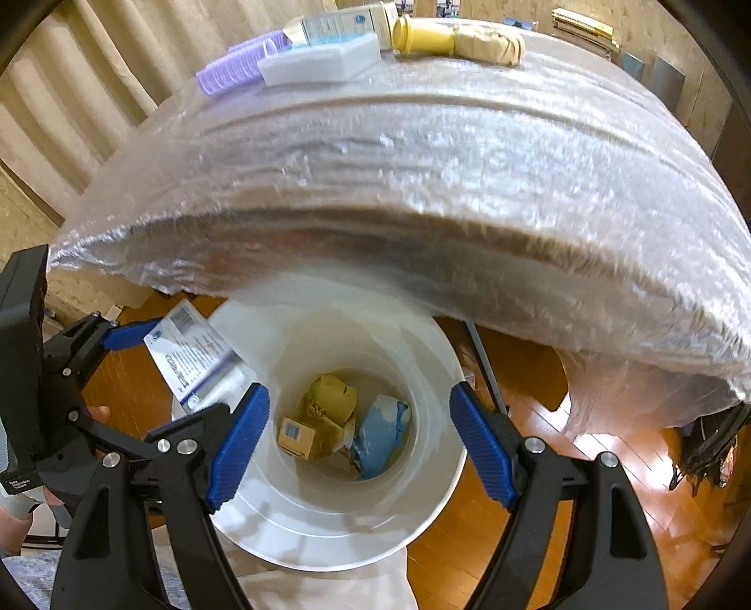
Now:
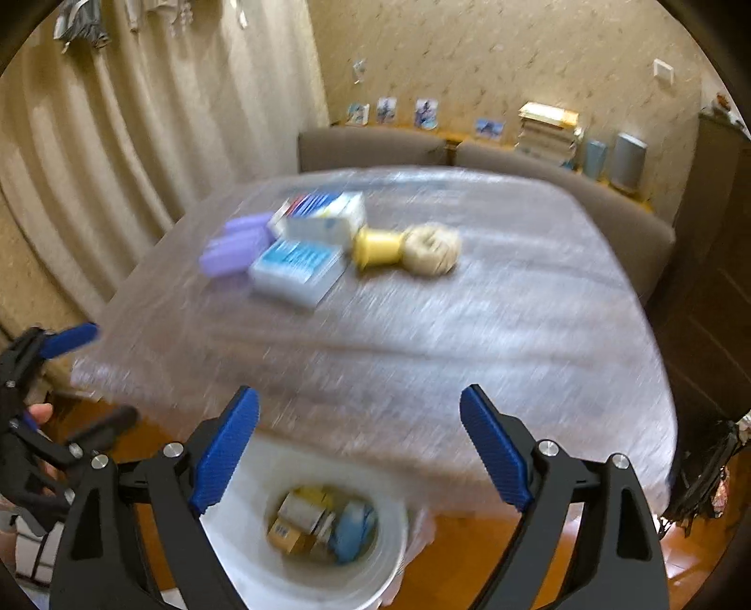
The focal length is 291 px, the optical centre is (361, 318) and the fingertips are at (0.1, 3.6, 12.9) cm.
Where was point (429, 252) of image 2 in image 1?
[489, 38]
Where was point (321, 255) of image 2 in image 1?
[351, 37]
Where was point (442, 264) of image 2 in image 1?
[506, 54]
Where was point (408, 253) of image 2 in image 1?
[463, 39]
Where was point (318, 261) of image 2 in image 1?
[347, 40]
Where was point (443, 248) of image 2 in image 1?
[505, 40]
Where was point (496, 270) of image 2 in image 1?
[565, 76]
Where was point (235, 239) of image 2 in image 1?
[240, 52]
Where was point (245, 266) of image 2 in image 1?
[253, 73]
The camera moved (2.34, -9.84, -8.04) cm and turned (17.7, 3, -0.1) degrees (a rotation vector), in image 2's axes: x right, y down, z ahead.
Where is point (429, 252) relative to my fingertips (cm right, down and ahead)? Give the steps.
In image 1: (489, 38)
Lens distortion: too large to triangulate
Estimated depth ~ 26.6 cm
Right of the camera ~ 6.5 cm
Down from the camera ~ -6.3 cm
Offset = (right, down, depth) - fingertips = (6.5, -6.3, 26.6) - (0.1, 3.6, 12.9) = (6.4, -9.9, 13.7) cm
Between the fingers? no
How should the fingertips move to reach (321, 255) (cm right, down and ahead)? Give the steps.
In image 1: (351, 37)
Lens distortion: too large to triangulate
Estimated depth ~ 27.6 cm
Right of the camera = (x - centre x) * depth / focal length = (321 - 361) * 27.6 / 291 = -3.8 cm
Down from the camera = (y - centre y) * depth / focal length = (255 - 318) * 27.6 / 291 = -6.0 cm
Offset = (right, down, depth) - fingertips = (-3.8, -6.0, 27.6) - (0.1, 3.6, 12.9) = (-3.9, -9.6, 14.7) cm
Between the fingers? no
